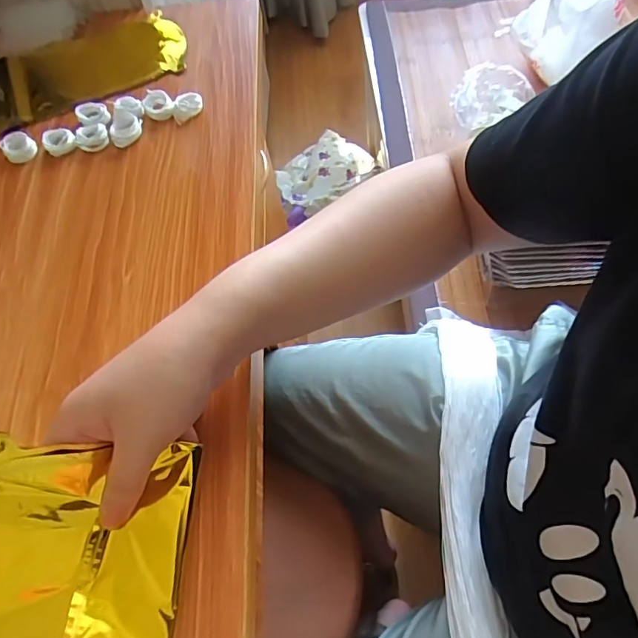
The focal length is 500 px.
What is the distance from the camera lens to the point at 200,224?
41.3 centimetres

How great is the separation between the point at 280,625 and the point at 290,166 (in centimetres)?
120.9

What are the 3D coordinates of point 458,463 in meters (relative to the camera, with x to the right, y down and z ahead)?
(0.135, 0.139, 0.484)

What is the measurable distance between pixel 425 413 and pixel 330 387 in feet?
0.36

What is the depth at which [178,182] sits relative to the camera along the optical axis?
43.8 cm

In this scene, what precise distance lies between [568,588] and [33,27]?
0.75 metres

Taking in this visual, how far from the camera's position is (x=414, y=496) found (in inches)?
21.39

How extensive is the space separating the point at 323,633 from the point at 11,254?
476 millimetres

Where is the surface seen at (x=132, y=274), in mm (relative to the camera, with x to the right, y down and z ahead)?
(-148, -35, 403)

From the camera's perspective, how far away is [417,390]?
1.747 feet

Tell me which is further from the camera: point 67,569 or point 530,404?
point 530,404

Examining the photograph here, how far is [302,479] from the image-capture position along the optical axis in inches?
23.81

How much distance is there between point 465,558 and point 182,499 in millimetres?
283

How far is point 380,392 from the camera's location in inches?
21.57

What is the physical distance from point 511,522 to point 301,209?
1.02 meters

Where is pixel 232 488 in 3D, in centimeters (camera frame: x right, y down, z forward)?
(-5.2, 10.3, 30.9)

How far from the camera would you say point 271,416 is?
23.36 inches

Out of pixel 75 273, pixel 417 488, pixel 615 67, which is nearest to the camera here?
pixel 615 67

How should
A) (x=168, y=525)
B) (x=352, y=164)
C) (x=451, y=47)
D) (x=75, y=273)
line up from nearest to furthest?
(x=168, y=525) → (x=75, y=273) → (x=451, y=47) → (x=352, y=164)

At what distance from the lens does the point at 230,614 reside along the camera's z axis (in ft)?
0.93

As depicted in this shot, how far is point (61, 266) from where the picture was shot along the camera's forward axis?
1.348ft

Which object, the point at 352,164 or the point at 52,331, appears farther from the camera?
the point at 352,164

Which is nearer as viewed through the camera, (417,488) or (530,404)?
(530,404)
